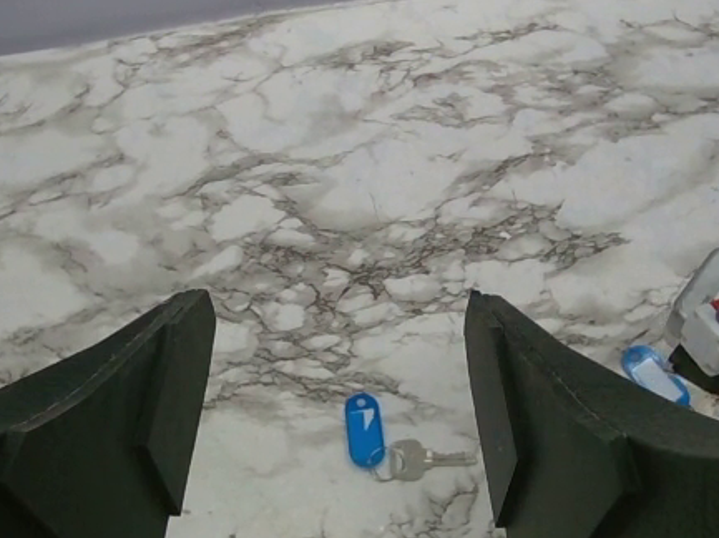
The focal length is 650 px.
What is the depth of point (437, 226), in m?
0.501
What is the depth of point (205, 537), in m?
0.380
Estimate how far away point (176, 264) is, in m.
0.492
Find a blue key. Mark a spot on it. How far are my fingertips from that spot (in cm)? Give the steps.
Where the fingertips would meet: pixel (337, 309), depth ≈ 14.9 cm
Blue key: pixel (359, 410), depth ≈ 41.6 cm
Ahead = object depth - fingertip depth = 41.6 - 14.9 = 26.7 cm
Right of the fingertips ≈ 0.2 cm
Down from the fingertips ≈ 9.8 cm
Distance = √(ahead² + right² + down²) = √(26.7² + 0.2² + 9.8²) = 28.4 cm
